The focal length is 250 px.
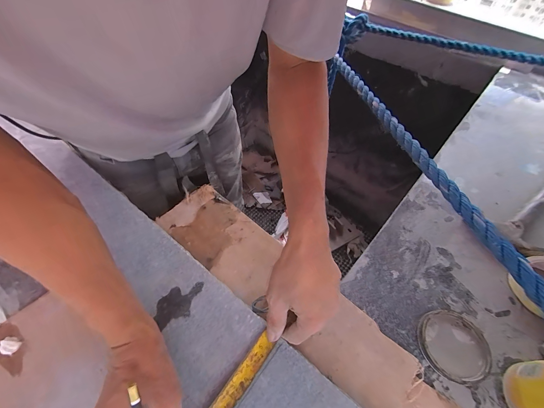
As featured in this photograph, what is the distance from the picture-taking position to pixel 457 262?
431 millimetres

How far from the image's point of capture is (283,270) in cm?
27.4

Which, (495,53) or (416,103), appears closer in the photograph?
(495,53)

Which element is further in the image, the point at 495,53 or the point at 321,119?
the point at 495,53

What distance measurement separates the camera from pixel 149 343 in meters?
0.267

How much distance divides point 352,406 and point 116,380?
24.8 cm

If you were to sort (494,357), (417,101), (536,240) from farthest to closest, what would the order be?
(417,101) → (536,240) → (494,357)

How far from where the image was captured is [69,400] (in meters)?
0.300

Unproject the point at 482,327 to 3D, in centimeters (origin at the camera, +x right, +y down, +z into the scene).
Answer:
(30.8, 18.1, 37.4)

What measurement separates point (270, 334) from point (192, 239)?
8.08 inches

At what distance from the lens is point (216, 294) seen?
0.354m

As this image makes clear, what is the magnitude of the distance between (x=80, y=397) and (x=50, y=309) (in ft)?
0.424

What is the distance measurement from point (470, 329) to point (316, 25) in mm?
443

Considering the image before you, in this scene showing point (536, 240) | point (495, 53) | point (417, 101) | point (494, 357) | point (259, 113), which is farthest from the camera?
point (259, 113)

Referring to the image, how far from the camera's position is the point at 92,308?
0.258 m

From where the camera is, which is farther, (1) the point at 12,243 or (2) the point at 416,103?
(2) the point at 416,103

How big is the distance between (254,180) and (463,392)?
178.8 centimetres

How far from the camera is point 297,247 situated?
0.264 m

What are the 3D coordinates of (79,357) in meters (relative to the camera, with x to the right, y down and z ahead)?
(-0.243, 0.194, 0.322)

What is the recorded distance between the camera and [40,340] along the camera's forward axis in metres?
0.334

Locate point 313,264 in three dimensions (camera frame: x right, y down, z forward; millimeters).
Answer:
(43, 62, 261)

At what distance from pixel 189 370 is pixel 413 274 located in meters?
0.359

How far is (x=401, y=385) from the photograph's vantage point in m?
0.314
